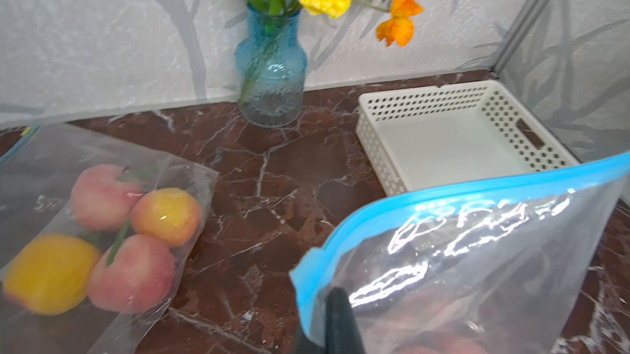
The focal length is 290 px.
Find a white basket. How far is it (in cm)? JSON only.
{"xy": [450, 134], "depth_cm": 61.9}
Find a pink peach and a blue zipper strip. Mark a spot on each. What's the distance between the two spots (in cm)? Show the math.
Pink peach: pixel (130, 285), depth ~ 29.3 cm
Blue zipper strip: pixel (546, 181), depth ~ 13.7 cm
Gap in the image plane ~ 32.2 cm
Depth gap = 29.3 - 13.7 = 15.6 cm
Straight-line distance = sqrt(gap in the image plane**2 + depth gap**2) = sqrt(32.2**2 + 15.6**2) = 35.8 cm
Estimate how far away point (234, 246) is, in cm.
40.2
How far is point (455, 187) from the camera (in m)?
0.119
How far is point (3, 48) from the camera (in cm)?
41.1
